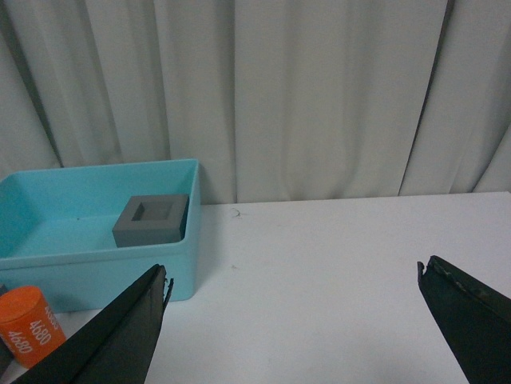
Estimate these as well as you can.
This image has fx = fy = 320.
To tow the gray square-recess cube @ column 149, row 220 toward the nearer side edge of the picture, do you pull it right? No.
The gray square-recess cube @ column 149, row 220 is not as close as the cylinder @ column 30, row 331 to which side edge of the photo, right or left? Left.
Sliding the cylinder @ column 30, row 331 straight sideways out of the frame, which way is the longer trip, left or right? Right.
